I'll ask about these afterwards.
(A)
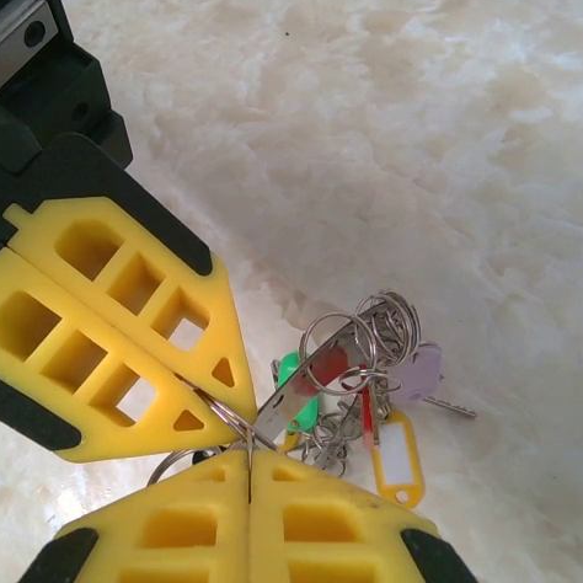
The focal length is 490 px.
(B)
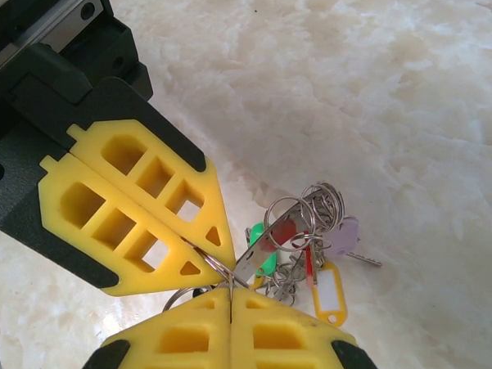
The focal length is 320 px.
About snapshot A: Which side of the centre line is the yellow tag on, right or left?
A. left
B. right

B.

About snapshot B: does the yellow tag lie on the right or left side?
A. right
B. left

A.

